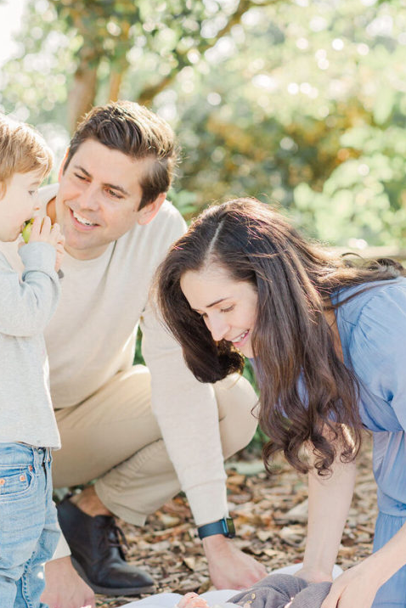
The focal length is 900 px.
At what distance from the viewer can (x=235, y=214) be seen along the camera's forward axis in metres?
2.31

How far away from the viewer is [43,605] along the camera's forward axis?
246cm

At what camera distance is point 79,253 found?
3.05m

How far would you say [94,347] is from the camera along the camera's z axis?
10.3 feet

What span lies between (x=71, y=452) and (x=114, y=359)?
372mm

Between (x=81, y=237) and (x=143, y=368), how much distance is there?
2.39 feet

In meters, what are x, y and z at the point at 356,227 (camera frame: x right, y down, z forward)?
(1.38, -0.69, 8.15)

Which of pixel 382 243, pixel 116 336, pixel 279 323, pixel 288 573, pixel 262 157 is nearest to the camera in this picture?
pixel 279 323

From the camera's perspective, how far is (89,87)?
699cm

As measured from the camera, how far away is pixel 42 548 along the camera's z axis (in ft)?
8.07

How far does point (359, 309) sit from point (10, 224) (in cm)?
94

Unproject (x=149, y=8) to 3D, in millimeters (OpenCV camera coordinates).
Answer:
(-394, -2191, 6681)

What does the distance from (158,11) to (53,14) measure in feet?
4.49

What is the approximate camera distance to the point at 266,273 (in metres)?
2.20

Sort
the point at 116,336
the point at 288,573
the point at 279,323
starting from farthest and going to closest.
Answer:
the point at 116,336
the point at 288,573
the point at 279,323

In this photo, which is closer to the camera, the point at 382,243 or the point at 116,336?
the point at 116,336

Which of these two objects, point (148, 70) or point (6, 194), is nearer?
point (6, 194)

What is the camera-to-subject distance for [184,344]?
2544 mm

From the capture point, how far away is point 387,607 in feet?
8.36

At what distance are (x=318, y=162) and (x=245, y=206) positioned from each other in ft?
31.0

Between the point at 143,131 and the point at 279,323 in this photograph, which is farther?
the point at 143,131

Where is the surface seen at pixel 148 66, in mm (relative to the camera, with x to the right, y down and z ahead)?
(-631, -2732, 10353)

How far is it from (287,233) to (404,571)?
3.30 ft
